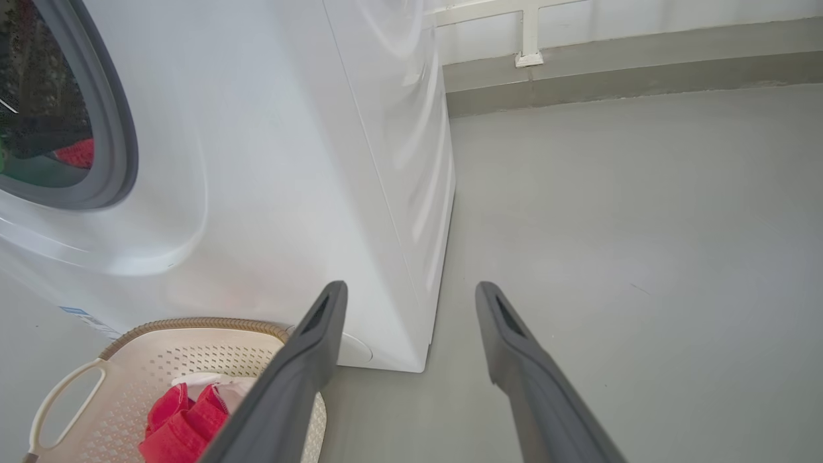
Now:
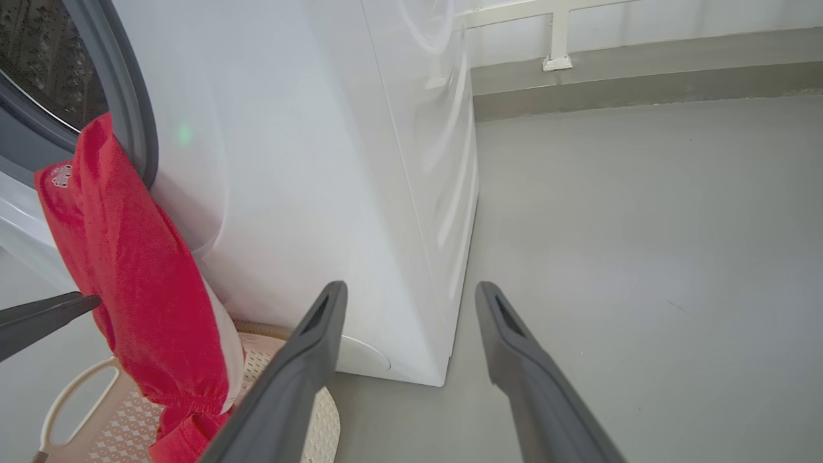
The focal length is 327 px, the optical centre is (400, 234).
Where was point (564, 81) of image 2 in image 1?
[536, 77]
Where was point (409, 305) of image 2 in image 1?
[386, 295]
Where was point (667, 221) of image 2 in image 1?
[631, 210]
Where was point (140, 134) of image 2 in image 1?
[119, 140]
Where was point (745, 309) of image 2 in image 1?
[700, 290]
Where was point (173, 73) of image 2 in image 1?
[151, 82]
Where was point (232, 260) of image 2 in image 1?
[215, 259]
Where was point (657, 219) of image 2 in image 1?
[621, 208]
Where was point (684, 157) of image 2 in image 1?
[647, 148]
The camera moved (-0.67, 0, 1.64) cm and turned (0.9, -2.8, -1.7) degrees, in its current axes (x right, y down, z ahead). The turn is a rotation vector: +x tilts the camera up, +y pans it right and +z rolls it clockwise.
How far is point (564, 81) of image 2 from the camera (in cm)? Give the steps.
Same point in image 1: (536, 77)
Lens distortion: small
Without the rotation = (536, 77) rotated by (-0.9, 2.8, 1.7) degrees = (559, 84)
Shift in x = 559 - 564 = -5 px, too small to triangulate
Depth by eye: about 76.4 cm
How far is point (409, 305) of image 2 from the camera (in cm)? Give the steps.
Same point in image 1: (386, 295)
Lens distortion: small
Without the rotation = (386, 295) rotated by (-0.9, 2.8, 1.7) degrees = (400, 300)
Shift in x = 400 - 409 = -9 px, too small to triangulate
Depth by eye: about 25.6 cm
